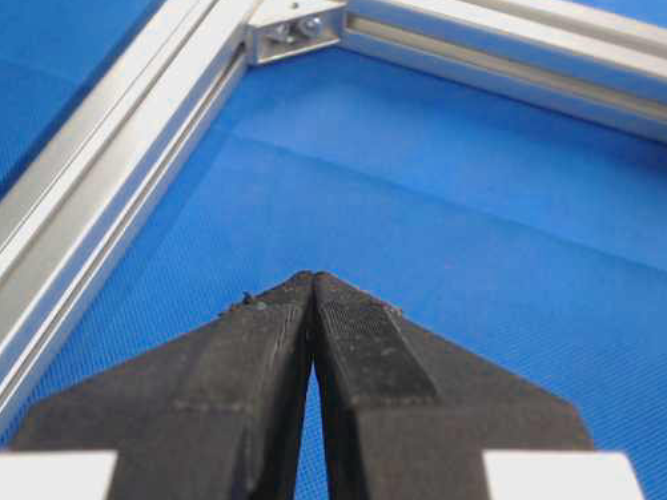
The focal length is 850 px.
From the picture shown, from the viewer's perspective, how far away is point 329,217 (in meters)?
0.275

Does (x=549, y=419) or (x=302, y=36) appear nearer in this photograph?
(x=549, y=419)

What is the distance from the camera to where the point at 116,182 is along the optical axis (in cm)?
25.0

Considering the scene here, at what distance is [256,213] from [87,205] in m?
0.055

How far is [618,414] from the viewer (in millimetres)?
239

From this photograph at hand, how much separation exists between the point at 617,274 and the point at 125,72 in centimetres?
17.2

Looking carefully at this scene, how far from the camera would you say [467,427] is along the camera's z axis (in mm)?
74

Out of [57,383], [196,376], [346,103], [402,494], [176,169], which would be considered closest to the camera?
[402,494]

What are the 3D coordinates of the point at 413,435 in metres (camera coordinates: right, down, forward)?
(0.007, 0.016, 0.073)

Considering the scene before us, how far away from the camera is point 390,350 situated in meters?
0.101

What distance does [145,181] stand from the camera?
269mm

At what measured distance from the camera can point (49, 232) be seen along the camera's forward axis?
9.41 inches

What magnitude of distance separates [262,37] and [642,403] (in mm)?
179

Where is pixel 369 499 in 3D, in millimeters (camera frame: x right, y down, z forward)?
(3, 20, 66)

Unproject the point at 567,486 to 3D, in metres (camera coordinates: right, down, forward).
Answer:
(0.018, 0.019, 0.067)

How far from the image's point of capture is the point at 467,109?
12.26 inches

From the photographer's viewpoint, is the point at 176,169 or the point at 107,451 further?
the point at 176,169

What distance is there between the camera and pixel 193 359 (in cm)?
9.6

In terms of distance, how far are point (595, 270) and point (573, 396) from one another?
4.8cm

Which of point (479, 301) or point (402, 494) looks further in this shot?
point (479, 301)

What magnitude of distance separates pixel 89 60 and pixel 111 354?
0.423 ft

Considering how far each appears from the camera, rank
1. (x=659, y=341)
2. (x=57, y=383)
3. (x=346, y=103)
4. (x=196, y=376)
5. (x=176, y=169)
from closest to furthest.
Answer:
(x=196, y=376) < (x=57, y=383) < (x=659, y=341) < (x=176, y=169) < (x=346, y=103)

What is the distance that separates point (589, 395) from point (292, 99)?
0.480ft
